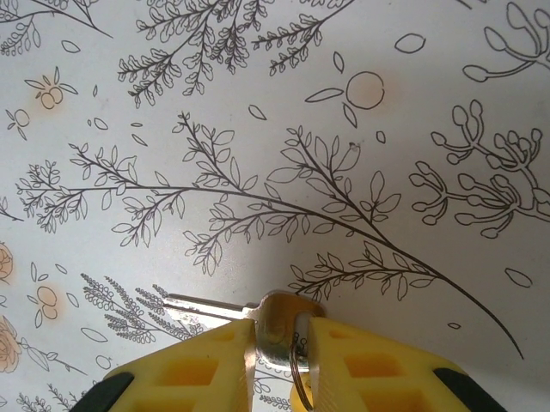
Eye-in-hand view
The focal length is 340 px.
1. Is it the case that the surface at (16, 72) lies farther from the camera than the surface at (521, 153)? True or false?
true
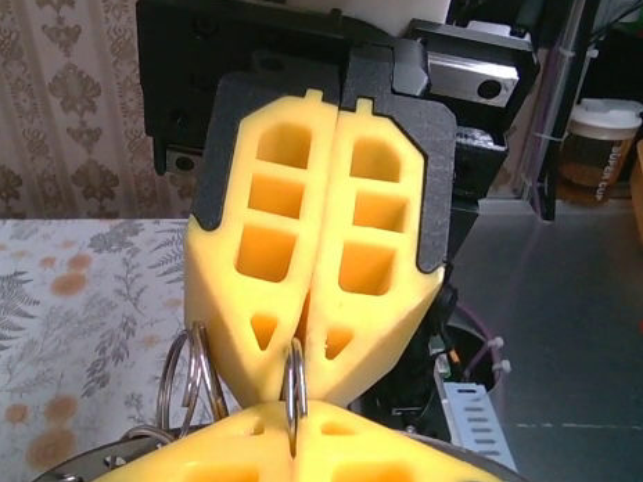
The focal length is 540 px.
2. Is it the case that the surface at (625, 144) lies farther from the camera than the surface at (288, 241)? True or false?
true
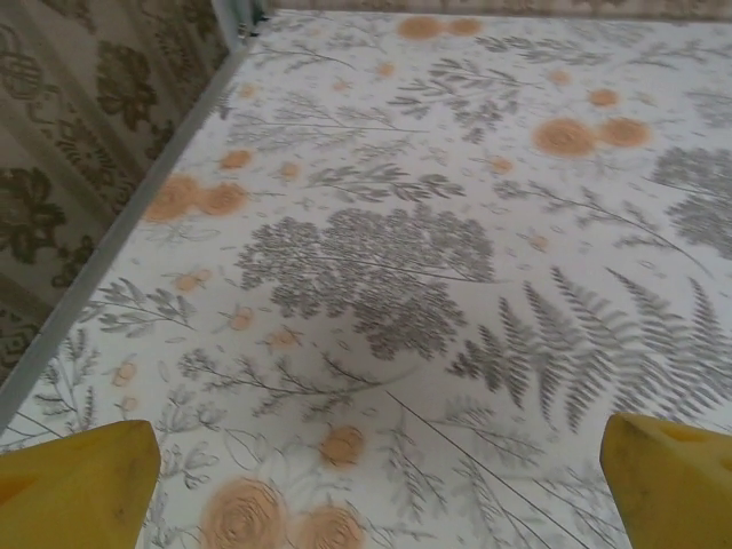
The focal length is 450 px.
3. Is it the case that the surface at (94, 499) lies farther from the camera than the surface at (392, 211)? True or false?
false
